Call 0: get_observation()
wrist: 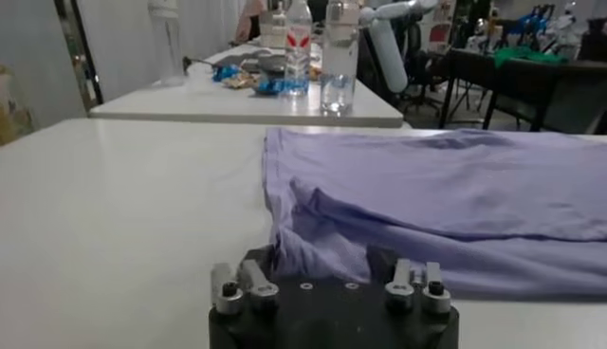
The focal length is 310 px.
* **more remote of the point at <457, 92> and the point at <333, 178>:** The point at <457, 92>.
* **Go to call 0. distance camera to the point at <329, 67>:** 597 mm.
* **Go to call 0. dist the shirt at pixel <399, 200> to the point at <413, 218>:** 33 mm.
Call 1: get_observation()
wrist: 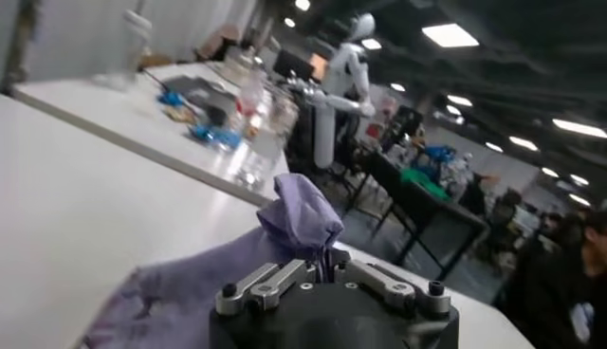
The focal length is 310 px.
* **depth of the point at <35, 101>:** 561 mm.
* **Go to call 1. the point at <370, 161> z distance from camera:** 3296 mm.
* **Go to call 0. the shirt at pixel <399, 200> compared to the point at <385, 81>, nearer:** The shirt at pixel <399, 200>.
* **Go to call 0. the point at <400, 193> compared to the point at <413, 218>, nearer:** The point at <413, 218>.
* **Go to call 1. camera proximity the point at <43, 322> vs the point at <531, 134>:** The point at <43, 322>.
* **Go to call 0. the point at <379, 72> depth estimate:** 2172 mm.
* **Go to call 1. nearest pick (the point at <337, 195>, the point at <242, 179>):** The point at <242, 179>.
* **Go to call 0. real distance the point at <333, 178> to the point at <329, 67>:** 324 mm.
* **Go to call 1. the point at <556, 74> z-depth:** 5792 mm.
